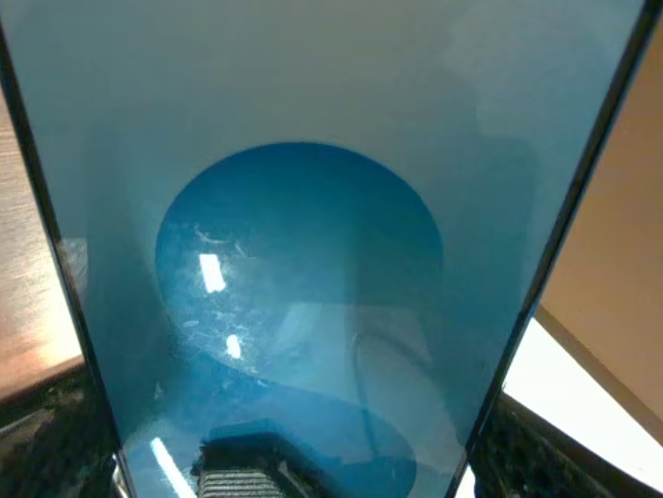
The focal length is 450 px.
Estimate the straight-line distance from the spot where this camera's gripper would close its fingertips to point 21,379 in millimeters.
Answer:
350

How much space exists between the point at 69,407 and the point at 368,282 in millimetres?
54

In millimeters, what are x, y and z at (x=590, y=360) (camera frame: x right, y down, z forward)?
(450, 194, 809)

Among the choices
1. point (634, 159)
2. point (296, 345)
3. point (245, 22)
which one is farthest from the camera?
point (634, 159)

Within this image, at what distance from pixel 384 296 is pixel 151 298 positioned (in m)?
0.04

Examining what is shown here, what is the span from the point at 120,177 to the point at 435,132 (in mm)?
48

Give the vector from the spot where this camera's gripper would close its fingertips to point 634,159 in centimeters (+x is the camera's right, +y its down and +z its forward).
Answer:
(46.6, -16.9, 61.3)

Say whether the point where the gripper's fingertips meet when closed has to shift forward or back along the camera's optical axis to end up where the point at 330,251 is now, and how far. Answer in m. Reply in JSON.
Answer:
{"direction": "back", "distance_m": 0.020}

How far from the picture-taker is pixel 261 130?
0.216 feet

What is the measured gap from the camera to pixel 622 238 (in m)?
0.74

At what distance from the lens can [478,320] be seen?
0.270 ft

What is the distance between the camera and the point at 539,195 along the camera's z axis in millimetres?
72

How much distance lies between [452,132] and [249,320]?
0.150ft

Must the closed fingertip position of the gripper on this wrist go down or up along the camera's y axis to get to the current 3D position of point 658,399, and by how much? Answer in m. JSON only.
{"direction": "down", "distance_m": 0.208}

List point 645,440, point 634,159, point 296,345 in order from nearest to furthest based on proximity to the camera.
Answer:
point 296,345
point 634,159
point 645,440

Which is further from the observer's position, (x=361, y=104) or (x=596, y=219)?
(x=596, y=219)

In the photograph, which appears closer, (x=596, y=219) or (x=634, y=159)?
(x=634, y=159)

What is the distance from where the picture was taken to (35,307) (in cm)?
29.4

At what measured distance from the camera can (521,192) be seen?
72mm

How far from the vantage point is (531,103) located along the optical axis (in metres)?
0.07

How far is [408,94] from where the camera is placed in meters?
0.07

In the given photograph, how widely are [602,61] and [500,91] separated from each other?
1.4 centimetres

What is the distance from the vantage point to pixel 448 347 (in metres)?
0.09

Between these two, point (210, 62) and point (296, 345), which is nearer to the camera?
point (210, 62)

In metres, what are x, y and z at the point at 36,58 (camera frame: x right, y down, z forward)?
(-0.041, -0.026, 0.059)

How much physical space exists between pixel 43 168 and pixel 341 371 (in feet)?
0.20

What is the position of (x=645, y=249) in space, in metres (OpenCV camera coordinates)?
(0.485, 0.001, 0.724)
